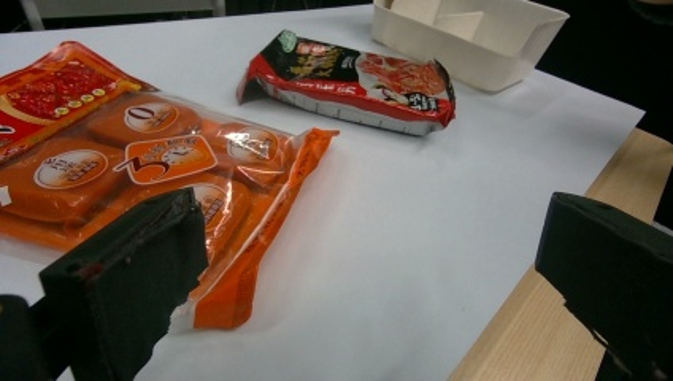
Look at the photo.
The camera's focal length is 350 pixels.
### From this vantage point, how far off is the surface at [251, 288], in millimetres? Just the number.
163

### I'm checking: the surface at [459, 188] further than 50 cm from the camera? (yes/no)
no

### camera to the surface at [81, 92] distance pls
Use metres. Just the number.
0.271

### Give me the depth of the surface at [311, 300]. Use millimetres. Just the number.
182

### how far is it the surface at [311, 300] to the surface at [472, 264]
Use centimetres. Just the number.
10.7

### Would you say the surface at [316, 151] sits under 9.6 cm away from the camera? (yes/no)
no

